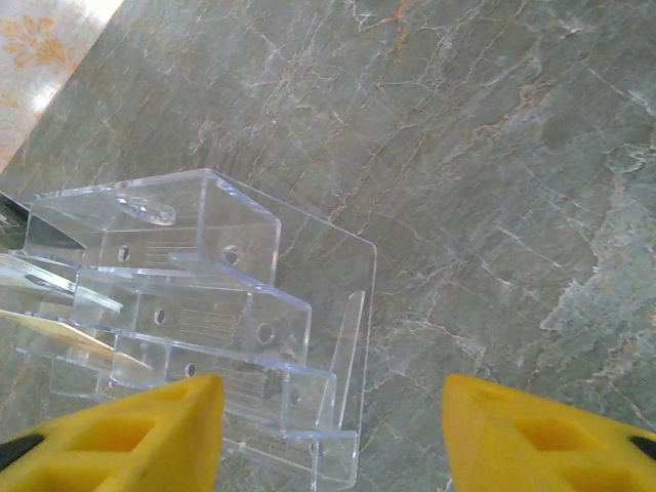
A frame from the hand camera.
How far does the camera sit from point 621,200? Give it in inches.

around 5.3 in

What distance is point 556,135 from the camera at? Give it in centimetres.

around 15.0 cm

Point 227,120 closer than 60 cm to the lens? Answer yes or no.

yes

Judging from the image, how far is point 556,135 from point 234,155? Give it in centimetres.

around 17.2 cm

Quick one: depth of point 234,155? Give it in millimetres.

around 244 mm

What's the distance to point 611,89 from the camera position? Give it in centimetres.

around 14.4 cm

